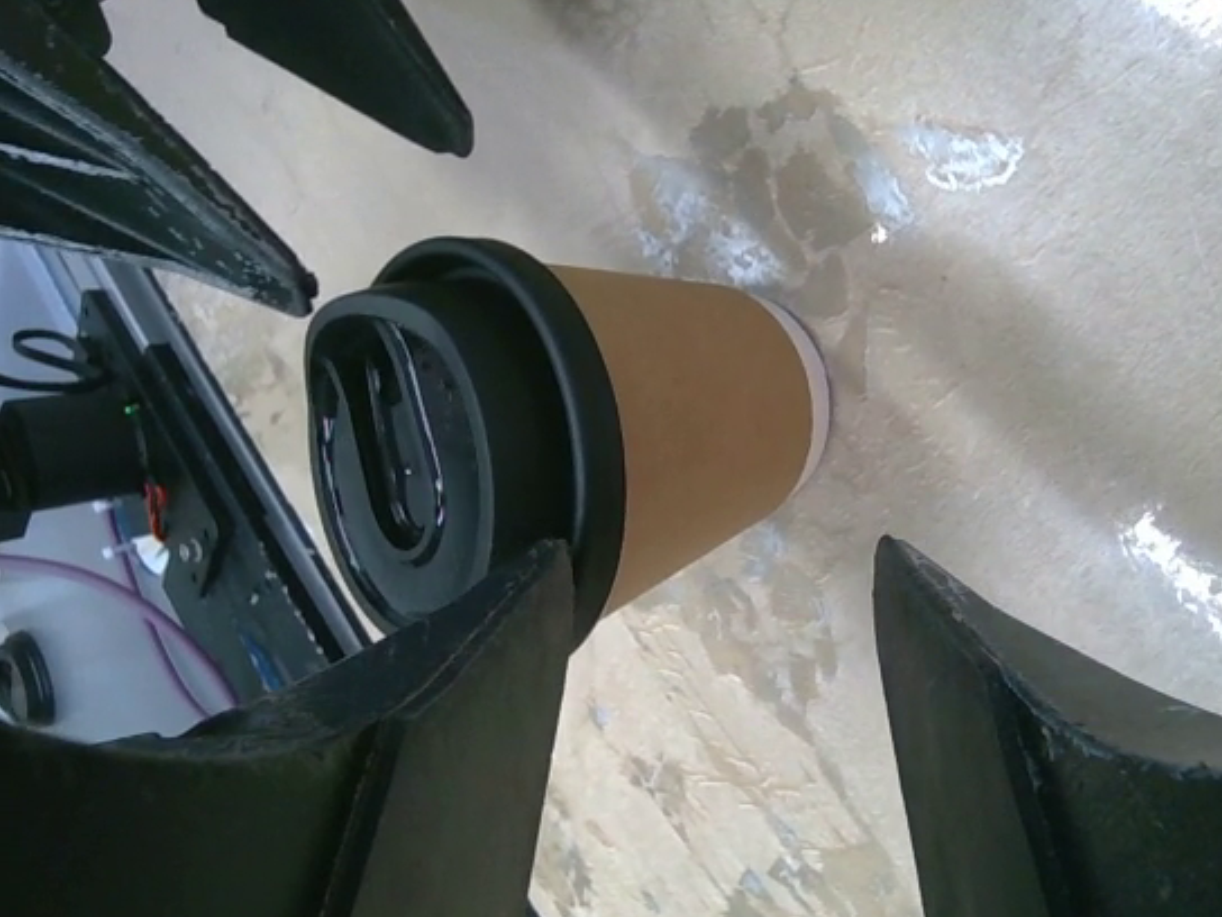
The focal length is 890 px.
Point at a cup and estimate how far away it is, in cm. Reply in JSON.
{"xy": [508, 403], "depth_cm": 14.8}
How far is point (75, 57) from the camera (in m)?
0.146
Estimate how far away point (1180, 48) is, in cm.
16.7
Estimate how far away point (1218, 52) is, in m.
0.163
